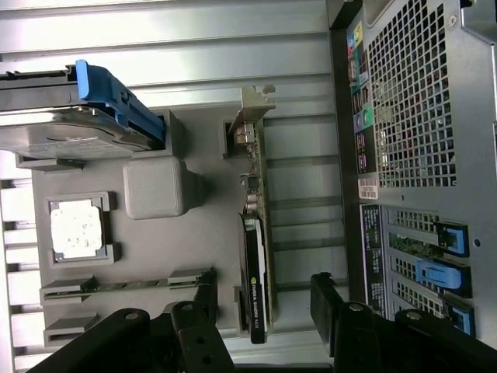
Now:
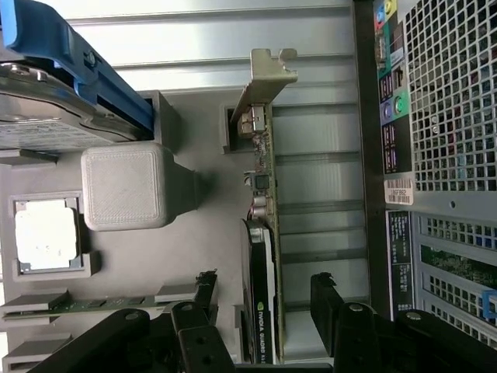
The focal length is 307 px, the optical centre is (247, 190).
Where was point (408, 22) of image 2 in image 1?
[370, 51]
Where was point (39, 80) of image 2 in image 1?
[93, 115]
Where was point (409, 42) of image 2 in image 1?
[372, 67]
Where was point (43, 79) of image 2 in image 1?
[96, 114]
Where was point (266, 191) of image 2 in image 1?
[257, 190]
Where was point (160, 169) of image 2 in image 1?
[178, 175]
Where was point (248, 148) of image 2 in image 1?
[243, 154]
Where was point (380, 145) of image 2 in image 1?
[354, 150]
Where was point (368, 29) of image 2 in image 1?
[342, 52]
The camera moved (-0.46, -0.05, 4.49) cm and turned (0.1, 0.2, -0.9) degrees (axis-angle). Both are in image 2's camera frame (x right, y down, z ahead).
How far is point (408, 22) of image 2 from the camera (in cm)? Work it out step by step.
Match in image 1: (370, 51)
Lens distortion: small
With the camera's turn undone = (370, 51) rotated by (-0.1, -0.2, 0.9) degrees = (371, 54)
Disparity in x = 371 - 408 = -37 px
Pixels from centre = 371 - 247 = 124 px
Depth = (focal length × move right - pixels from centre × move ahead) / disparity = (307 × (-0.46) - 124 × 4.49) / (-37) = (-141.22 - 556.76) / (-37) = -697.98 / (-37) = 18.9 cm
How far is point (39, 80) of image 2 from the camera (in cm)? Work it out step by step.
Match in image 1: (93, 115)
Lens distortion: small
With the camera's turn undone = (93, 115) rotated by (-0.1, -0.2, 0.9) degrees = (93, 113)
Disparity in x = 93 - 39 = 54 px
Pixels from centre = 93 - 247 = -154 px
Depth = (focal length × move right - pixels from centre × move ahead) / disparity = (307 × (-0.46) - (-154) × 4.49) / 54 = (-141.22 - (-691.46)) / 54 = 550.24 / 54 = 10.2 cm
